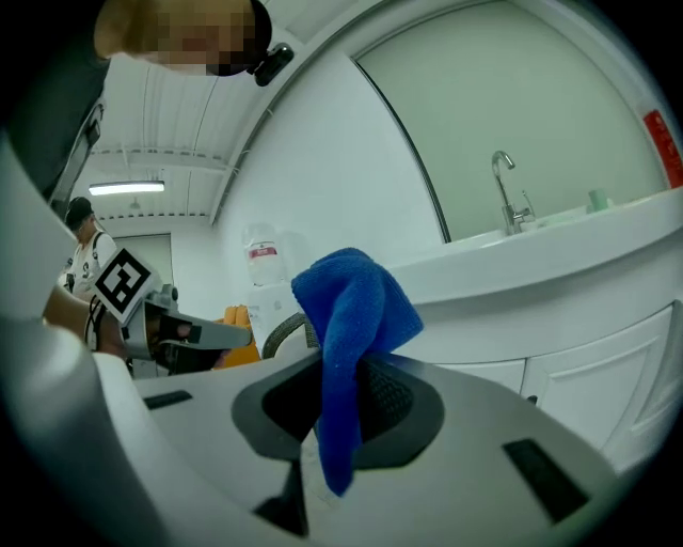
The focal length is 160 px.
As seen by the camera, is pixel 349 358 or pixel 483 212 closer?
pixel 349 358

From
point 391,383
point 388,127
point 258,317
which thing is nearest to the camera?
point 391,383

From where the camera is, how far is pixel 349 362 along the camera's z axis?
0.282 ft

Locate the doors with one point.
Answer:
(598, 374)

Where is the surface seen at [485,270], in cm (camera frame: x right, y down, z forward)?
(13.7, 0.1, 12.4)

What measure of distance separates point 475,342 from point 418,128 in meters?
1.004

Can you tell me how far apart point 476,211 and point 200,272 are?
4272mm

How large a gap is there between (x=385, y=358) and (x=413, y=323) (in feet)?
0.099

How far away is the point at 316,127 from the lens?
0.977 meters

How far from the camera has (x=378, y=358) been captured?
0.086 metres

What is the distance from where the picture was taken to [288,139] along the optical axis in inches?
47.15

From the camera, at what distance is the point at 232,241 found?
2.398 metres

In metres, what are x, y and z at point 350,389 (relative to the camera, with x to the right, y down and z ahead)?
(0.006, 0.073, 0.085)

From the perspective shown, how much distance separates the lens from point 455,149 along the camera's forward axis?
565mm

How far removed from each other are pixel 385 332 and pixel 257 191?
203.1 cm

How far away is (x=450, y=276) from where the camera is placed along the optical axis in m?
0.144

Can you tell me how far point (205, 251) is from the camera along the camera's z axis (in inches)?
116.94
